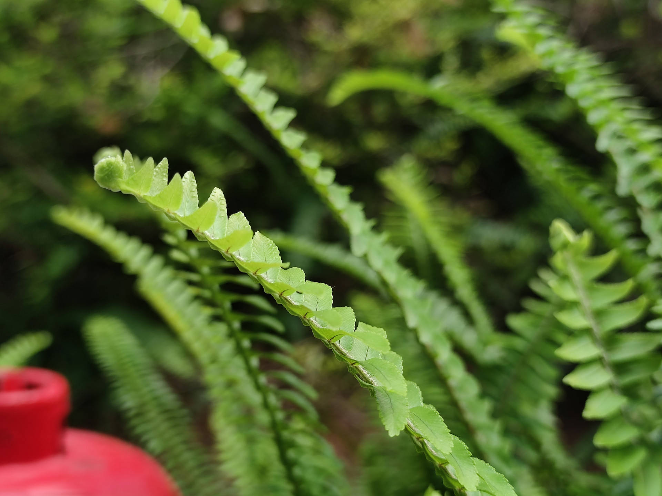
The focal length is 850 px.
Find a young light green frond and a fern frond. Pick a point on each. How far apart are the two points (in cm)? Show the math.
Young light green frond: at (354, 225), depth ≈ 33.5 cm
Fern frond: at (437, 235), depth ≈ 44.4 cm
Gap in the image plane ≈ 4.6 cm
Depth gap = 44.4 - 33.5 = 10.9 cm
Distance = √(gap in the image plane² + depth gap²) = √(4.6² + 10.9²) = 11.8 cm
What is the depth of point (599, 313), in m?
0.339
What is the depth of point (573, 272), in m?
0.340
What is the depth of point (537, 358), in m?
0.384
